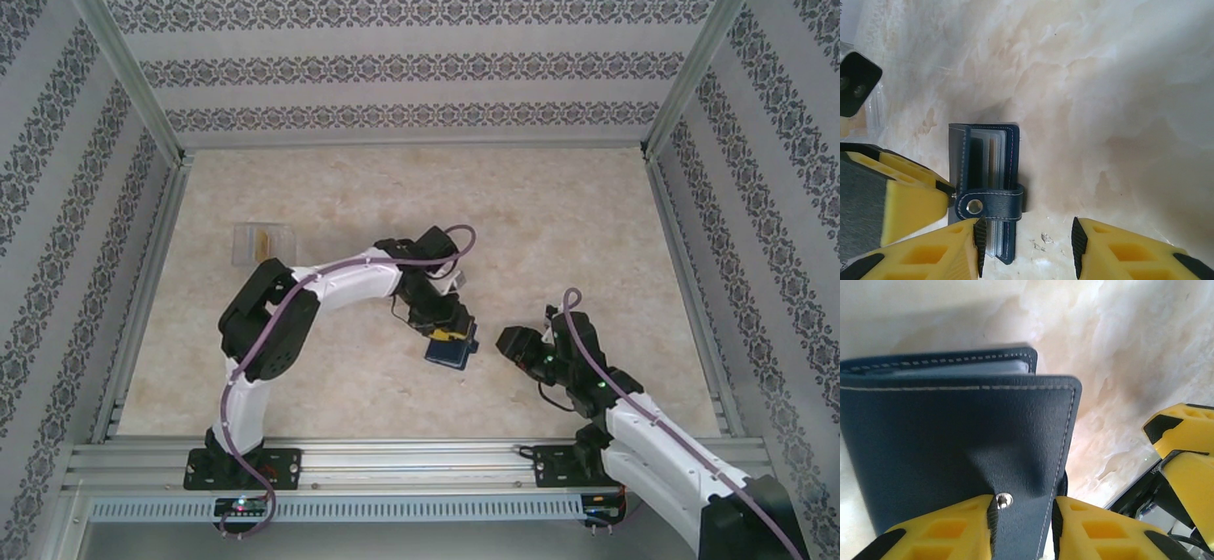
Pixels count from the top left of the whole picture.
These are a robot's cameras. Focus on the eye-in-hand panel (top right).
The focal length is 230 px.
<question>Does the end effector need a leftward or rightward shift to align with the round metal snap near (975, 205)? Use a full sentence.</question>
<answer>From the hand's current position, the round metal snap near (975, 205) is to the left.</answer>
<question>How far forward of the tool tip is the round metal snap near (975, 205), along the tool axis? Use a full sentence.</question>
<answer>The round metal snap near (975, 205) lies ahead of the gripper tips, along the gripper axis, by 4.7 cm.</answer>
